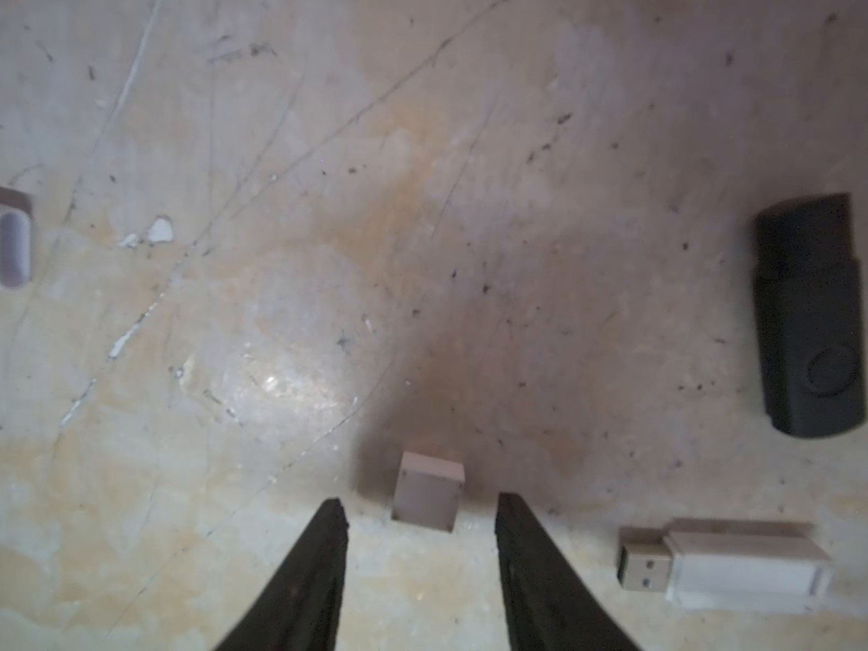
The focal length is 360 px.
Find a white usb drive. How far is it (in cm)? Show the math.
Location: (722, 568)
Edges: (723, 609), (726, 534)
Size in the image = sqrt((726 - 723)^2 + (609 - 534)^2) = 75 px
True size ≈ 2.1 cm
Distance from the camera = focal length * true size / size in the image = 360 * 2.1 / 75 = 10.1 cm
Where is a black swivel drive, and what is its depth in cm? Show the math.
Location: (810, 321)
Edges: (802, 198), (814, 438)
Size in the image = sqrt((814 - 802)^2 + (438 - 198)^2) = 240 px
True size ≈ 5.5 cm
Distance from the camera = focal length * true size / size in the image = 360 * 5.5 / 240 = 8.2 cm
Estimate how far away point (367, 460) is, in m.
0.107
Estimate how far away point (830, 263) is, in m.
0.082
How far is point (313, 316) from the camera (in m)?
0.098
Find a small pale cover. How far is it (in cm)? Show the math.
Location: (427, 491)
Edges: (396, 484), (460, 499)
Size in the image = sqrt((460 - 396)^2 + (499 - 484)^2) = 66 px
True size ≈ 1.8 cm
Distance from the camera = focal length * true size / size in the image = 360 * 1.8 / 66 = 9.8 cm
